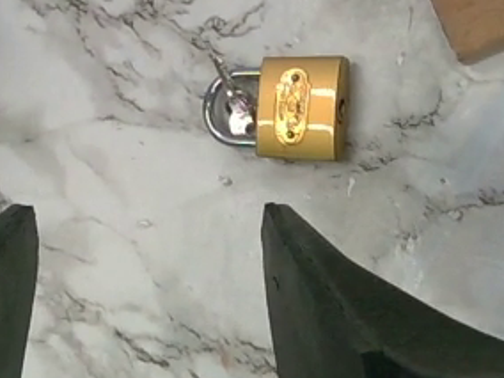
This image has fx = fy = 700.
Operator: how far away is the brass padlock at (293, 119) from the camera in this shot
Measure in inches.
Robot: Seen from the camera, the brass padlock at (293, 119) lies at a depth of 9.5 in.
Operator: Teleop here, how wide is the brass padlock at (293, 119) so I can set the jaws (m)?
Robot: The brass padlock at (293, 119) is approximately 0.035 m in width.
